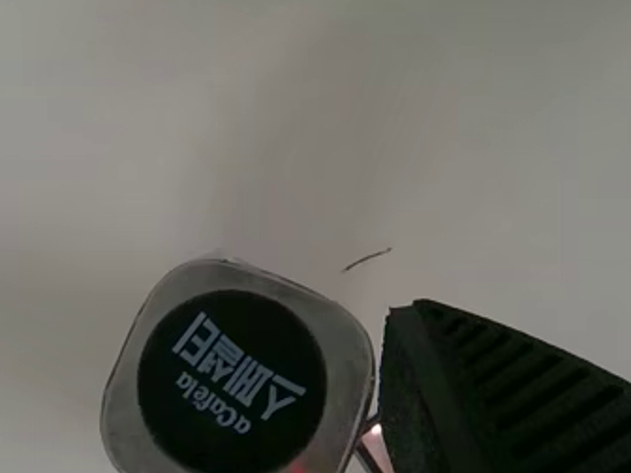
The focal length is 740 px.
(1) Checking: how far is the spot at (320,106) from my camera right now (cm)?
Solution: About 33.6cm
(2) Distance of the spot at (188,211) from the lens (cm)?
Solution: About 32.0cm
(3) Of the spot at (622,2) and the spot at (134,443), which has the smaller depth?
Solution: The spot at (134,443)
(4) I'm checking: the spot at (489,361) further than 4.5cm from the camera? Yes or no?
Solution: Yes
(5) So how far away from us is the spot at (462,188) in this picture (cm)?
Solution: About 33.1cm
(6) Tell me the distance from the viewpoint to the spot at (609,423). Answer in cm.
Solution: About 9.2cm
